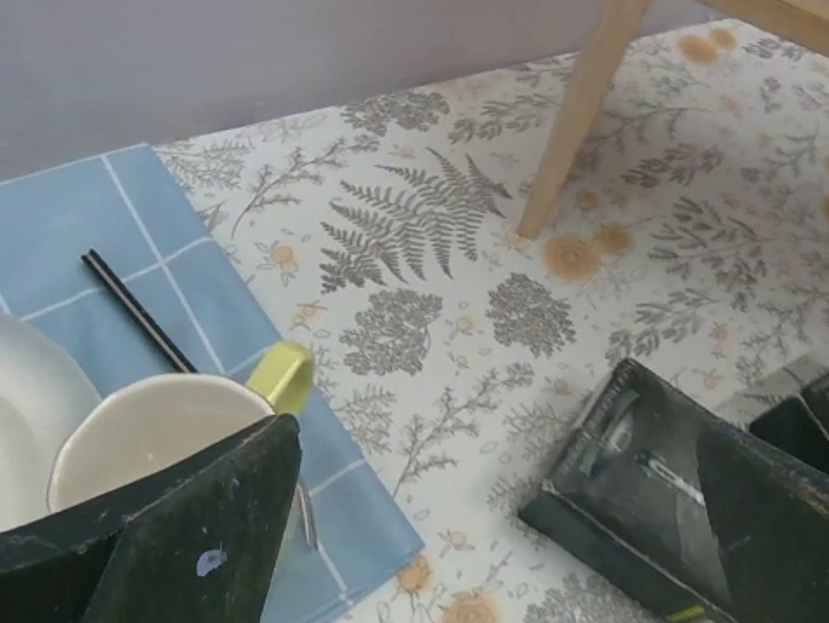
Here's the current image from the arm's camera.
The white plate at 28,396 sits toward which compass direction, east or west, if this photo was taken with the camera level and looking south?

east

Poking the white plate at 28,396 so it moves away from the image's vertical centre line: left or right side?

right

